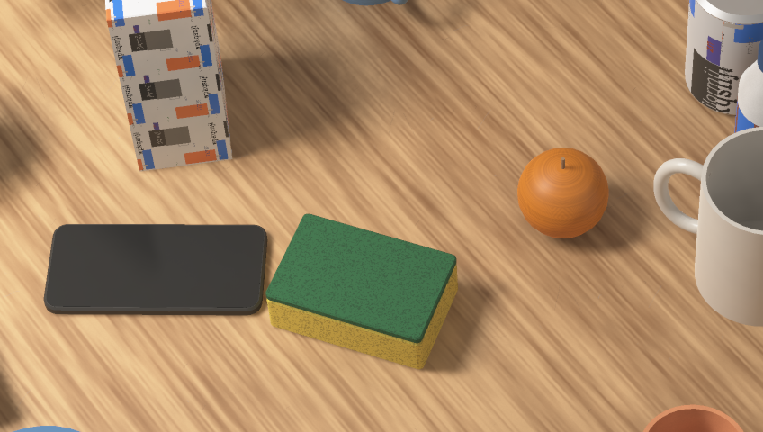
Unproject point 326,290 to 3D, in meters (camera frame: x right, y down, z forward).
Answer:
(-0.037, 0.050, 1.763)

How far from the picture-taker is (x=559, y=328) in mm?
1781

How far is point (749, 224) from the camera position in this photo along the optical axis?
181.8 cm

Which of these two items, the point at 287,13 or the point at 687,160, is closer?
the point at 687,160

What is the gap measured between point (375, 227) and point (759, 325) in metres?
0.278

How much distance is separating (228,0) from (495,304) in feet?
1.128

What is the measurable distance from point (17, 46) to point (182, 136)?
18.1cm

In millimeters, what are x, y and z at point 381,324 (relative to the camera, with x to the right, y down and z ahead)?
(0, 72, 1744)

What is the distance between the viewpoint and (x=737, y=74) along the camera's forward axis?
1837 millimetres

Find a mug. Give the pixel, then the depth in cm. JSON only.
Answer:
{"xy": [718, 236], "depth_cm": 171.6}

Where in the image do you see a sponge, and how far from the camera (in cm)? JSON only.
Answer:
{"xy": [363, 291], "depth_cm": 176.1}

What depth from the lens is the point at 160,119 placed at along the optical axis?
183.4 centimetres

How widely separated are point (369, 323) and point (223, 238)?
14.5cm

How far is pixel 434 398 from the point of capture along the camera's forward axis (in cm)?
175.4

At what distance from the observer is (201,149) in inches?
73.52

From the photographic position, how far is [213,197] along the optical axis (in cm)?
186.3

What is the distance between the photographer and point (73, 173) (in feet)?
6.176
